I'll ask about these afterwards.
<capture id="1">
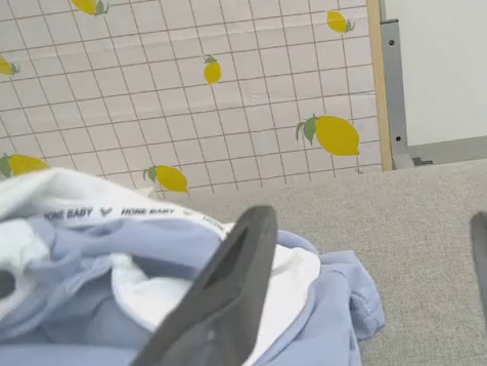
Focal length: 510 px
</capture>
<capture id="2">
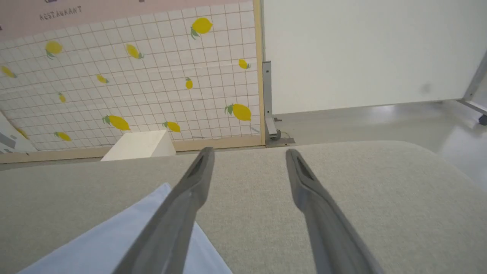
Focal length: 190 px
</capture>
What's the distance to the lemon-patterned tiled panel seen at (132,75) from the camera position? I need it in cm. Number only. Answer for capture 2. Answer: 76.4
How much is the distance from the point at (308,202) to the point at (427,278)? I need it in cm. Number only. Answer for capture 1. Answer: 14.9
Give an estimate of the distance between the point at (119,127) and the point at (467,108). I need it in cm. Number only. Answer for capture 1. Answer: 74.0
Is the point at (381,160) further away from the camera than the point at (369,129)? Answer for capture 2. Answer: no
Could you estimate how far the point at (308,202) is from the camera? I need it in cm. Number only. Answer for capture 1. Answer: 42.7
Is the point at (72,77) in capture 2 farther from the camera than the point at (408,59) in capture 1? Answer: no
